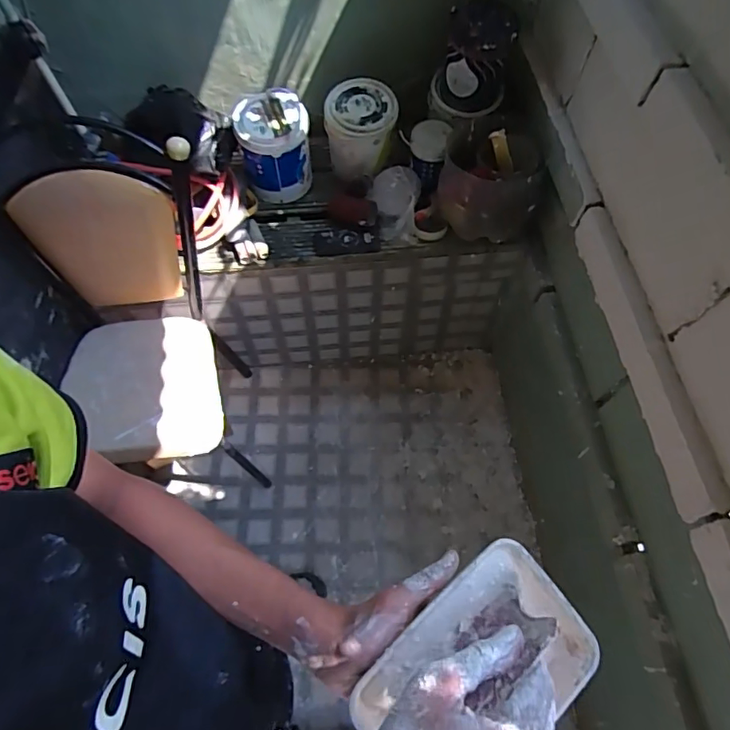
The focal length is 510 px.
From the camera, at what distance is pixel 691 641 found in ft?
2.830

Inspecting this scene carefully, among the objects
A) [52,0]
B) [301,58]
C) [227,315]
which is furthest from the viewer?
[227,315]

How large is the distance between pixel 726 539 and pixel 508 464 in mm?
860

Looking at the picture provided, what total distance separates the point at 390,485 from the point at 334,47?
1204 mm

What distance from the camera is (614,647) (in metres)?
0.981

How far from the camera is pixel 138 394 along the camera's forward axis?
1.121 metres

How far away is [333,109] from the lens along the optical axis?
1243 millimetres

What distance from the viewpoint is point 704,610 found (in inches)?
33.51

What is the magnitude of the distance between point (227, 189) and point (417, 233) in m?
0.491

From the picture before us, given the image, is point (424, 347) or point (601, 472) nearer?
point (601, 472)

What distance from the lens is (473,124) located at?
119.8 cm

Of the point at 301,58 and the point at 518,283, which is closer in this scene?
the point at 301,58

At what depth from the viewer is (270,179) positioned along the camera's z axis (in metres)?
1.278

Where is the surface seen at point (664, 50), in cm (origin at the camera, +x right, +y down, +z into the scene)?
(46.7, -49.1, 79.3)

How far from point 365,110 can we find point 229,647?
1.189 m

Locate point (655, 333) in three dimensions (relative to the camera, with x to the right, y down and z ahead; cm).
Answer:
(51.1, -5.5, 89.4)

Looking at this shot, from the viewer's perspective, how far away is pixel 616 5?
37.39 inches

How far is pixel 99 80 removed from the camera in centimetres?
120.7

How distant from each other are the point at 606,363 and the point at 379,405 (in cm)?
75.4

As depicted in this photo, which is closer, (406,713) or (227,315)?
(406,713)

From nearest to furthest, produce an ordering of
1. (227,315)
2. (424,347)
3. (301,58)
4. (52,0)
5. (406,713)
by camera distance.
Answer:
(406,713)
(52,0)
(301,58)
(227,315)
(424,347)

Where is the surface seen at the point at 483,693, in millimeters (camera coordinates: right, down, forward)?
(69, 193, 297)

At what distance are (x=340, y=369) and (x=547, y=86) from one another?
39.29 inches
